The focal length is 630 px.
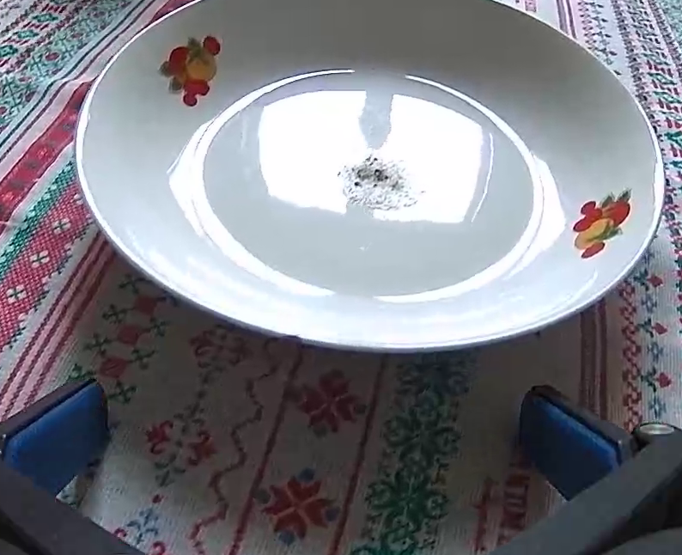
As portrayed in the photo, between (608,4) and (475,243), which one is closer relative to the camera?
(475,243)

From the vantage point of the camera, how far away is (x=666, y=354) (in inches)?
6.76

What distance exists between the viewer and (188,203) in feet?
0.641

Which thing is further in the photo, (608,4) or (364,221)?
(608,4)

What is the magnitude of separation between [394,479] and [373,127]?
129 millimetres

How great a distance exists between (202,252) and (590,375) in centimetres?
11.5

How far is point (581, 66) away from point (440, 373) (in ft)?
0.421

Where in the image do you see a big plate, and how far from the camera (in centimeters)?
(370, 167), 21.3 centimeters

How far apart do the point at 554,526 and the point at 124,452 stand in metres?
0.110

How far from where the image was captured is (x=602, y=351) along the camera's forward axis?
0.172m

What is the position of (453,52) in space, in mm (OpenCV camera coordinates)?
(45, -88, 240)

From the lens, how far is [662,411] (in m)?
0.159

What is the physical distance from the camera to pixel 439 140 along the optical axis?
0.728ft

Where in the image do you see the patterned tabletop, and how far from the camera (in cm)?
[12, 244], 18.7 cm

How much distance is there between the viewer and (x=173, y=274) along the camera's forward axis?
5.96 inches

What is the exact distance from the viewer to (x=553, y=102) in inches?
8.57

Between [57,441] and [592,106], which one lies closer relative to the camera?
[57,441]

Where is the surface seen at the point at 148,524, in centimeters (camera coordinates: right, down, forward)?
(-4.3, 5.7, 13.4)

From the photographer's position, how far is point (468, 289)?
0.180m
